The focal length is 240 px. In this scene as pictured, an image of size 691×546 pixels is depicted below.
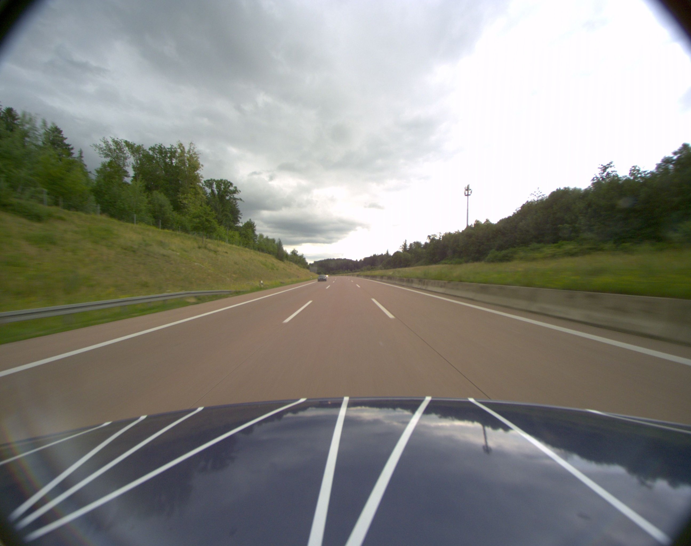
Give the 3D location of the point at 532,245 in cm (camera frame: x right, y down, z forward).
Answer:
(3531, -579, 4624)

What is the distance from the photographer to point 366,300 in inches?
565

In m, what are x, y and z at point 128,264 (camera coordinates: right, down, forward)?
(-17.92, -0.91, 19.95)

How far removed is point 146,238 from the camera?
29087 millimetres

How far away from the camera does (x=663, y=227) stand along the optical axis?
112ft

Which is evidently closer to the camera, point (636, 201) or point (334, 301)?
point (334, 301)

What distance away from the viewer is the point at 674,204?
3105cm

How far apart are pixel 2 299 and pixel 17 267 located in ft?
11.4

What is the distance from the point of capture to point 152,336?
7195 millimetres

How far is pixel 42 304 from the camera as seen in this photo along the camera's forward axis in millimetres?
10674

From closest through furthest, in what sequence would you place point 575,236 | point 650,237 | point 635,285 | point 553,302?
point 635,285 < point 553,302 < point 650,237 < point 575,236

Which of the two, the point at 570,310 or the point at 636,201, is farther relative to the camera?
the point at 636,201

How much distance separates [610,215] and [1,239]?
6777cm

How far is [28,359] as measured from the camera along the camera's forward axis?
17.7 ft

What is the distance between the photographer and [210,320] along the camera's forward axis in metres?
9.40

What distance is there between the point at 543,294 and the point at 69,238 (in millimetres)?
30156

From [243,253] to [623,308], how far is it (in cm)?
6200

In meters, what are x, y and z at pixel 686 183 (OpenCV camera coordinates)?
(42.75, -11.56, 30.52)

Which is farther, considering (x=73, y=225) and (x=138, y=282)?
(x=73, y=225)

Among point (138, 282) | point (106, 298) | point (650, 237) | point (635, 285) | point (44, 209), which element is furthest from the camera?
point (650, 237)

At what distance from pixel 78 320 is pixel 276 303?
8.10 meters

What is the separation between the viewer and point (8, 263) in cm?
1238

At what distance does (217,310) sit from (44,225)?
19269mm
